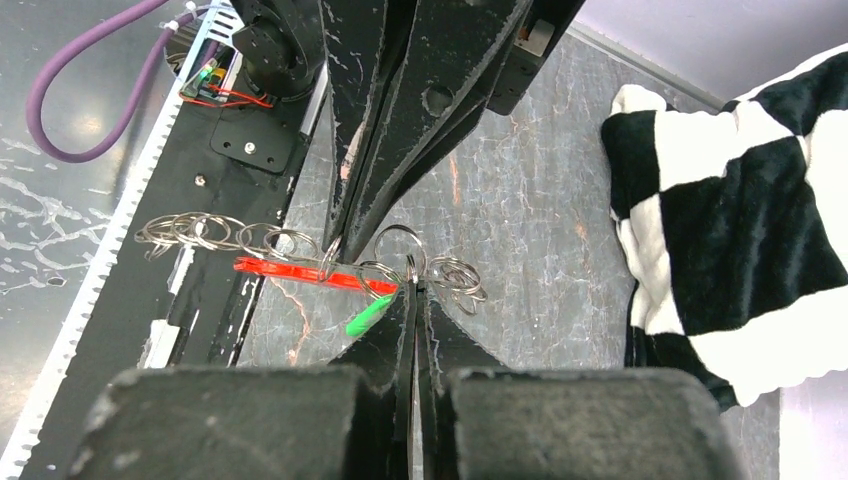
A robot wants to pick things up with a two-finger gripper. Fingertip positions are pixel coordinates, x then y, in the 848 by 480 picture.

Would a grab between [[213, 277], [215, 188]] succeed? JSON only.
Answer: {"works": true}

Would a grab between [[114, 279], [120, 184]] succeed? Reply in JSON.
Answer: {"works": false, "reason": "misses"}

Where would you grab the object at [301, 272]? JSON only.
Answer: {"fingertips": [[249, 284], [252, 215]]}

